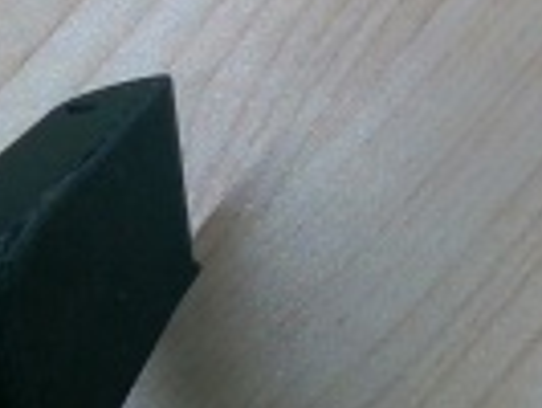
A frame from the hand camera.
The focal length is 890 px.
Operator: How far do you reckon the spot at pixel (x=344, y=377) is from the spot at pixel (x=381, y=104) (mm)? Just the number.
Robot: 34
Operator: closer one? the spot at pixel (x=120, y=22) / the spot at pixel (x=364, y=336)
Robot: spot at pixel (x=364, y=336)
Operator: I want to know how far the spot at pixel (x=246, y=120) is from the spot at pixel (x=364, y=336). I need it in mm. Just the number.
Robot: 31
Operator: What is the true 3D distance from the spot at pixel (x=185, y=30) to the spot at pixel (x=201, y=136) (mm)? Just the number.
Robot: 16
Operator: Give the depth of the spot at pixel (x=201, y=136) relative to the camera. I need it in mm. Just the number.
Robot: 114
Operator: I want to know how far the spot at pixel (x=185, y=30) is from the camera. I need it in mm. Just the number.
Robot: 120
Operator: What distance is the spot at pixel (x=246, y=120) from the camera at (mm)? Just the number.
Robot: 114
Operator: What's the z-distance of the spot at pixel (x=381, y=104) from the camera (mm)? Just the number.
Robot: 111
